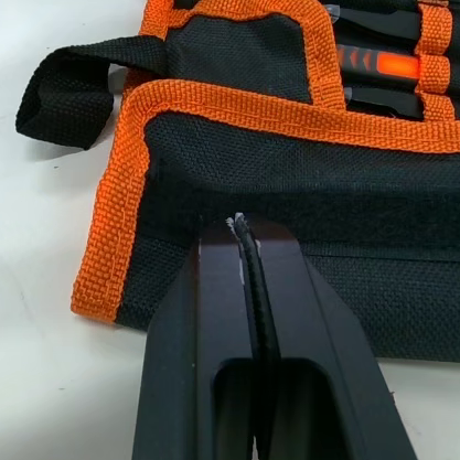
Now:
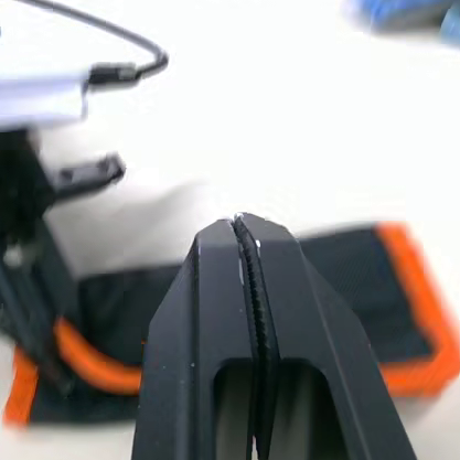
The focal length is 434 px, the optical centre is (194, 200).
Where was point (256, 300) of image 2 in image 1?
on the gripper
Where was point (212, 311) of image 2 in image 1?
on the gripper
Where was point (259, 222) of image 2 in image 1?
on the gripper
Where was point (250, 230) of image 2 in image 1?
on the gripper
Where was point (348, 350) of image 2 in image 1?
on the gripper
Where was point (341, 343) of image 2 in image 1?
on the gripper
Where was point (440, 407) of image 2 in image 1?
out of view
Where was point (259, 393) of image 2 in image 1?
on the gripper
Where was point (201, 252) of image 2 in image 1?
on the gripper
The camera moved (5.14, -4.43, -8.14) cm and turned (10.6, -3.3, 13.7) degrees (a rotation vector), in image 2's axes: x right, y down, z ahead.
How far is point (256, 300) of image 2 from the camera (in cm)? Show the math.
Match in image 1: it moves with the camera, so can't triangulate
Depth ≈ 6.8 cm
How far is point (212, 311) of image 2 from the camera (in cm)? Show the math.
Match in image 1: it moves with the camera, so can't triangulate
Depth ≈ 6.3 cm
